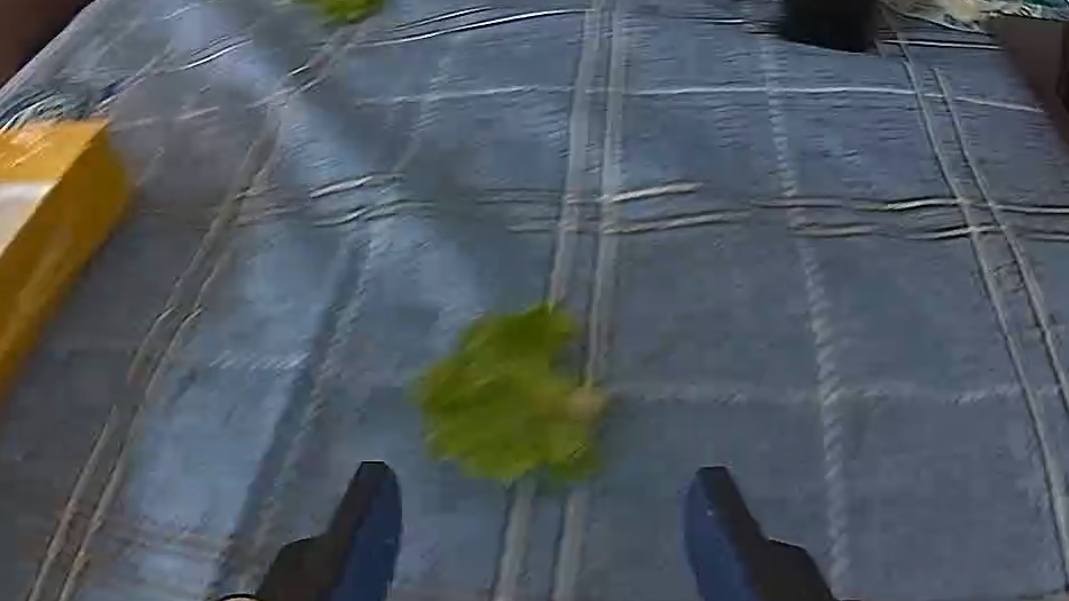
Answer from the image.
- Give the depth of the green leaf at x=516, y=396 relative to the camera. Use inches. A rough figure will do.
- 8 inches
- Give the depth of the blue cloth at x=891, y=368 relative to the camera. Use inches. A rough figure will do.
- 8 inches
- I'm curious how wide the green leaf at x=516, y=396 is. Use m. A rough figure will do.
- 0.05 meters
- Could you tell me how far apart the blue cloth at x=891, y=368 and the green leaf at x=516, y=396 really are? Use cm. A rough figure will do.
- 12 centimeters
